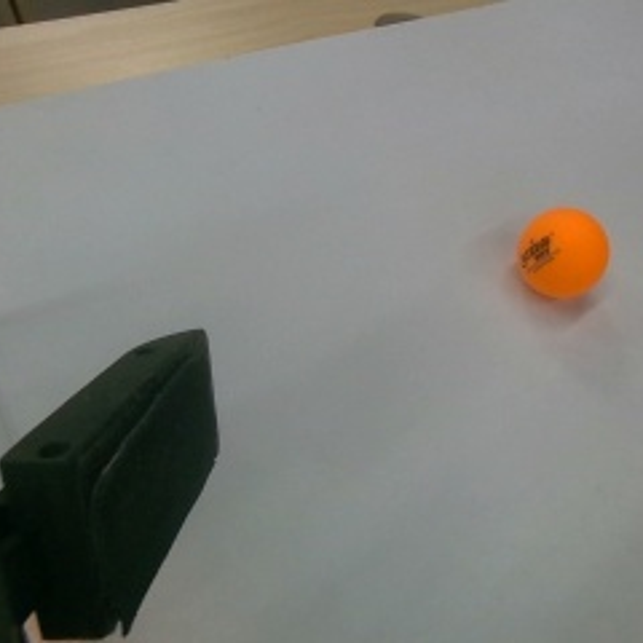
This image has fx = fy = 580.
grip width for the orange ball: 39 mm
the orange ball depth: 241 mm
